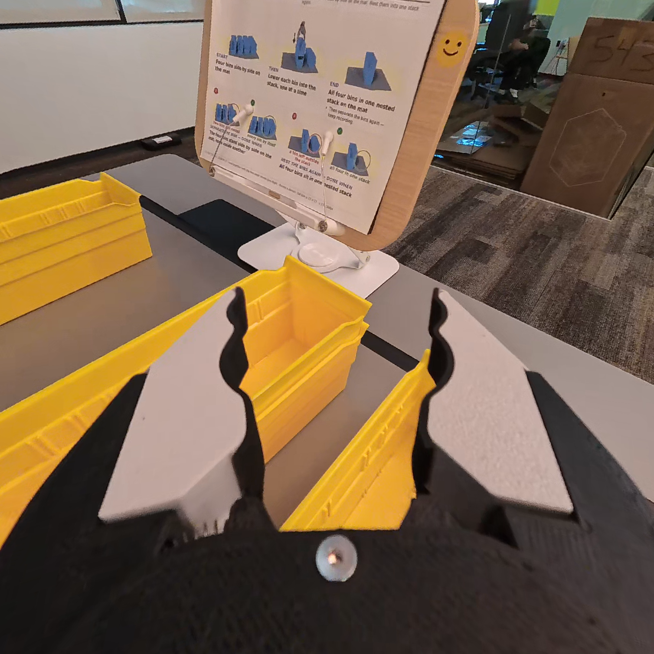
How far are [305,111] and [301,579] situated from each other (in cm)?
40.7

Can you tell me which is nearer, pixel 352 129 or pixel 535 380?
pixel 535 380

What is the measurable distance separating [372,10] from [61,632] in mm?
406

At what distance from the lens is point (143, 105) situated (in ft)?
8.902

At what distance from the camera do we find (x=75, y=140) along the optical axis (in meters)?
2.507

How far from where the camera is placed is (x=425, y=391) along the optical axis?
32.7 centimetres

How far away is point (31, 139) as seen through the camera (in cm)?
234.2

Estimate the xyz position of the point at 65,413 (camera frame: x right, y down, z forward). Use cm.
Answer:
(-18.6, 6.2, 26.1)

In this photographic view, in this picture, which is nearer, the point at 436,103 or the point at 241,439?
the point at 241,439

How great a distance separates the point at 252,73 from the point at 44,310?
1.291 ft

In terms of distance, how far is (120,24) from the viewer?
2418 mm

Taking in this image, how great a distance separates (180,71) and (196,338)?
140.13 inches

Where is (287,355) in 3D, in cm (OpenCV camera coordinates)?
(-4.3, 3.2, 40.1)

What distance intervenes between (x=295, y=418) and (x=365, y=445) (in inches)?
3.34

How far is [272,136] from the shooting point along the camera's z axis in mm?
395

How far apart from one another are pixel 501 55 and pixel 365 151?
16.959 ft

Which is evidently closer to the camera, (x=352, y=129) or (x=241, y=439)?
(x=241, y=439)

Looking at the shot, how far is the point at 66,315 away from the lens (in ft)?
1.515

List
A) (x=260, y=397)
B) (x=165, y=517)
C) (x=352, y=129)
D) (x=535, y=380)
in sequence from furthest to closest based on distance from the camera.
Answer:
(x=352, y=129)
(x=260, y=397)
(x=535, y=380)
(x=165, y=517)

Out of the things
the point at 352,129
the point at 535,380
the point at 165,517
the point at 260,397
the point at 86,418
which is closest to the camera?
the point at 165,517

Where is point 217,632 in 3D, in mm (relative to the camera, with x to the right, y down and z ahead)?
(-13, 38, 45)

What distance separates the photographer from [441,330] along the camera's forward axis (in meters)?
0.102

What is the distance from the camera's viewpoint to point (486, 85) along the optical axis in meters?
4.128
